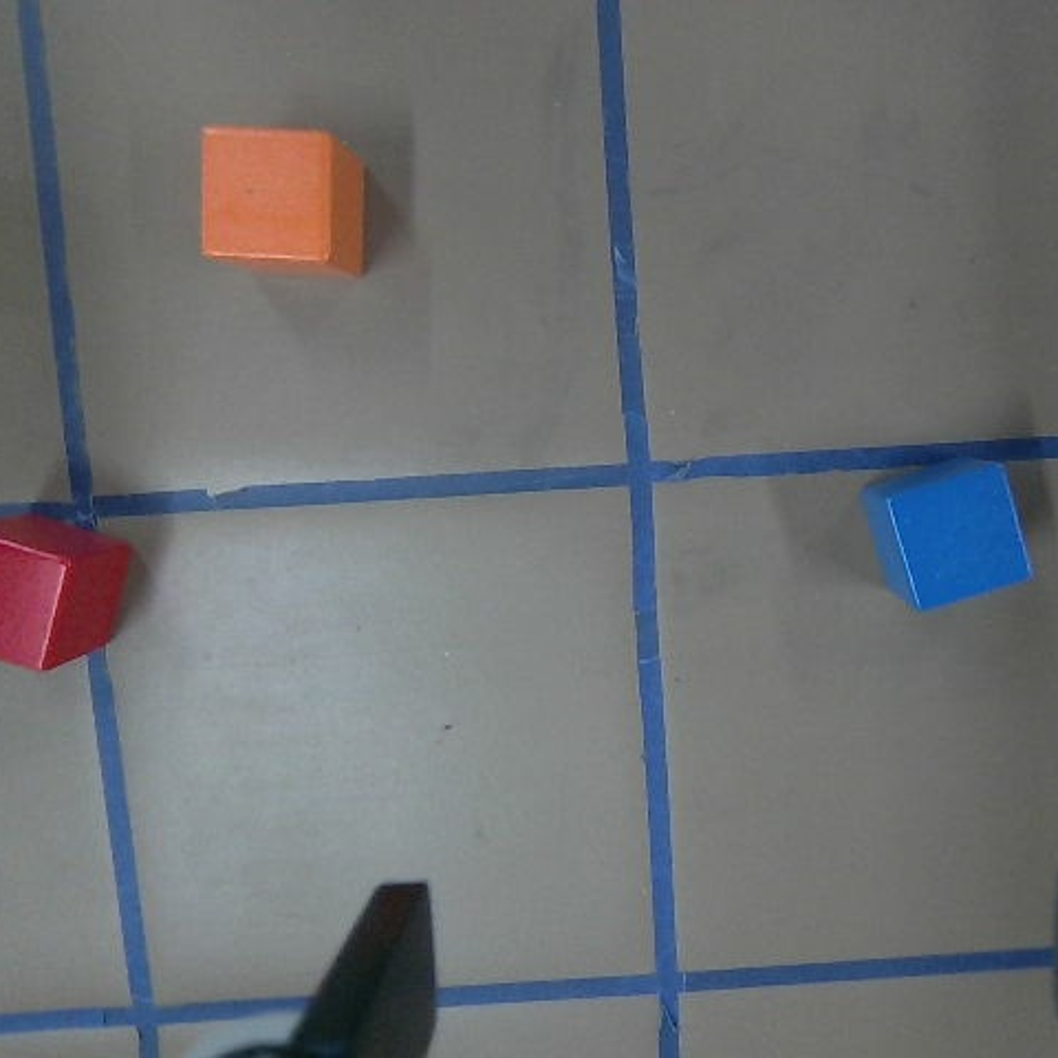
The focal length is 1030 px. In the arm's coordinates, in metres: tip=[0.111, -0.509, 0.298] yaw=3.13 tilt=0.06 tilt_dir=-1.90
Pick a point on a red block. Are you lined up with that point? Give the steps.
Red block: at (36, 583)
Going straight down, the gripper lands at: (677, 623)
Gap right in the image ≈ -0.256 m
Gap up in the image ≈ 0.030 m
Image right, in the arm's axes = (cos(yaw), sin(yaw)) = (cos(3.13), sin(3.13)) = (-1.000, 0.012)
Image up, in the arm's axes = (-sin(yaw), cos(yaw)) = (-0.012, -1.000)
Move = gap right · image right + gap up · image up = -0.256 · (-1.000, 0.012) + 0.030 · (-0.012, -1.000) = (0.256, -0.033) m
New position = tip + move = (0.111, -0.509) + (0.256, -0.033) = (0.367, -0.542) m
Length of the move = √(0.256² + (-0.033)²) = 0.258 m
Lined up (within 0.02 m)? 0.258 ≥ 0.02, so no
